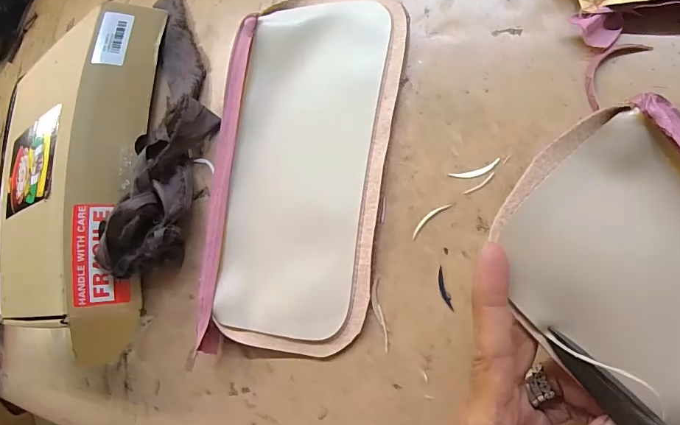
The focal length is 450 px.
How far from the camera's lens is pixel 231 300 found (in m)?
0.28

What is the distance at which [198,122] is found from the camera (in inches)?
12.42

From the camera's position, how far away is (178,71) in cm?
35.1

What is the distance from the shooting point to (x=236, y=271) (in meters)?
0.28

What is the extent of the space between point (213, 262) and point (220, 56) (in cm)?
16.3

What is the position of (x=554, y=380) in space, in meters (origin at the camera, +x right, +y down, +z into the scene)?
(0.089, 0.071, 0.166)

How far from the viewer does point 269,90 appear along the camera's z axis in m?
0.29

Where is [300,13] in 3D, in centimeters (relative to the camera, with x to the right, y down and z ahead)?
(-3.5, -13.4, 28.7)

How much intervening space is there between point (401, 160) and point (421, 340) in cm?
10.0

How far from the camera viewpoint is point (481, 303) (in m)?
0.15

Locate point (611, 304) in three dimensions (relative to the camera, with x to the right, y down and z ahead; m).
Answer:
(0.105, 0.034, 0.151)

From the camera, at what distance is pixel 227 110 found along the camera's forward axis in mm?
299

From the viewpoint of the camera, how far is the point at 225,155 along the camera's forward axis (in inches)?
11.68

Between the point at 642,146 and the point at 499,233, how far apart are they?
0.244 feet

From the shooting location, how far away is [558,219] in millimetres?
162

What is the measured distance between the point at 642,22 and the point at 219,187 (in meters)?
0.27
